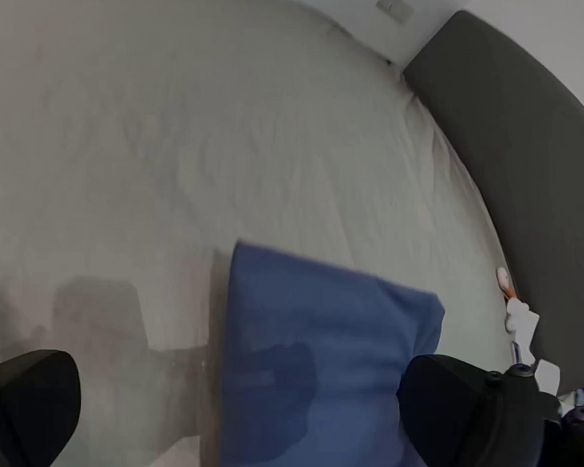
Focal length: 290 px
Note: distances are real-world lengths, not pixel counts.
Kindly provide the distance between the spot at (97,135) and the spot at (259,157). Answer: 6.2 inches
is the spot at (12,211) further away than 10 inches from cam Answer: nope
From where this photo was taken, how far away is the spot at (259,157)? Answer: 11.2 inches
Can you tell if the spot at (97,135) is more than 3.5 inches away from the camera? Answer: yep
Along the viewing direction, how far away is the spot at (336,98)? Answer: 19.5 inches
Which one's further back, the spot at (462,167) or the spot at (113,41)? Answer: the spot at (462,167)
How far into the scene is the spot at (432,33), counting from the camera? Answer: 43.2 inches
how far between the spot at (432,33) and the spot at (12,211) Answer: 64.5 inches
